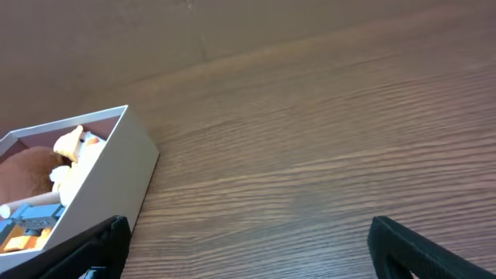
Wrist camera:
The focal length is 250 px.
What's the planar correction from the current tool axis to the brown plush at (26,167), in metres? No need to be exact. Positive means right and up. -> -0.27, -0.09
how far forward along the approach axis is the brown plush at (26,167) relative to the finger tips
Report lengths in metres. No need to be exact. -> 0.19
